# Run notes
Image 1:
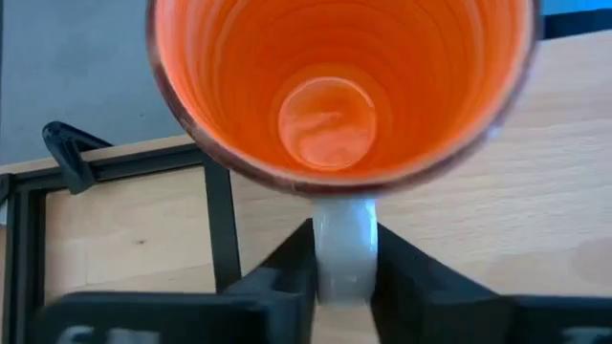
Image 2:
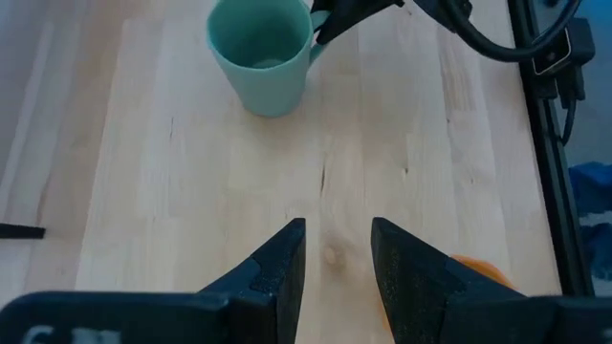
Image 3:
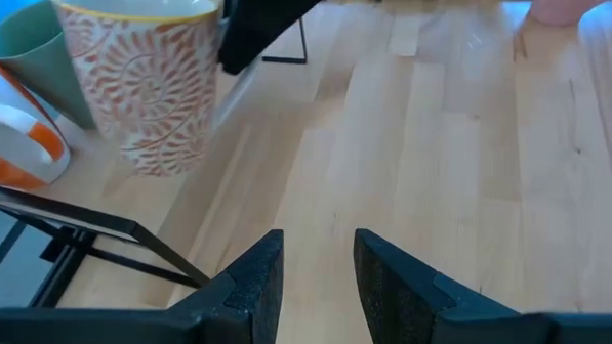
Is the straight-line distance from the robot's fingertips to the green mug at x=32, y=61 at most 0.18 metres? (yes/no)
No
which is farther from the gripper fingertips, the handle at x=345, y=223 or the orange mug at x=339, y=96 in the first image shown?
The orange mug
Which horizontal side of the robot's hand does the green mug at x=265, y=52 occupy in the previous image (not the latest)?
Left
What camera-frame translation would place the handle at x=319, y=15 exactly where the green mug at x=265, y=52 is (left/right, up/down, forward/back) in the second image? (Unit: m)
Left 0.057 metres, then down 0.010 metres, then forward 0.062 metres
